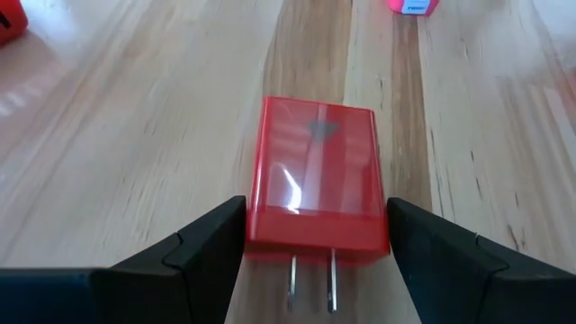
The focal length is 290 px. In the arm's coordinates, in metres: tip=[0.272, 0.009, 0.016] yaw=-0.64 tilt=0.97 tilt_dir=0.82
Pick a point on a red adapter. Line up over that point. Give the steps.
Red adapter: at (317, 184)
Spot straight below the gripper: (316, 215)
Gap right in the image: about -0.003 m
Gap up in the image: about 0.003 m
Image right, in the arm's axes = (cos(yaw), sin(yaw)) = (cos(-0.64), sin(-0.64)) = (0.802, -0.597)
Image up, in the arm's axes = (-sin(yaw), cos(yaw)) = (0.597, 0.802)
Move = gap right * image right + gap up * image up = -0.003 * (0.802, -0.597) + 0.003 * (0.597, 0.802) = (-0.001, 0.004) m
Target = tip + move = (0.272, 0.009) + (-0.001, 0.004) = (0.271, 0.013) m
Length of the move = sqrt((-0.001)^2 + 0.004^2) = 0.004 m
Already lined up (within 0.02 m)? 0.004 < 0.02, so yes
